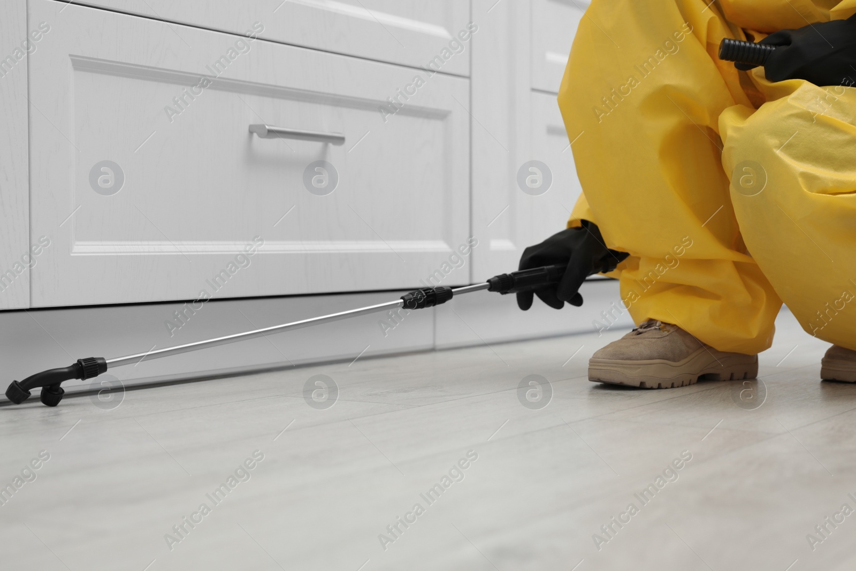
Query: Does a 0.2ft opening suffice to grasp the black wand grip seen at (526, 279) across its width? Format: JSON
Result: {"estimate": true}
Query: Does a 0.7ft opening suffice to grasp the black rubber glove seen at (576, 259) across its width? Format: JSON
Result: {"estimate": true}
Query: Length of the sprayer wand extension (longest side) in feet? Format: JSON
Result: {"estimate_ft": 2.8}
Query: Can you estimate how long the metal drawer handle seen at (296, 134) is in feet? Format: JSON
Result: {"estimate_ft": 0.5}
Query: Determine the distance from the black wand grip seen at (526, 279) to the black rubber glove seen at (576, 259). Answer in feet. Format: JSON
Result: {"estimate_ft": 0.3}
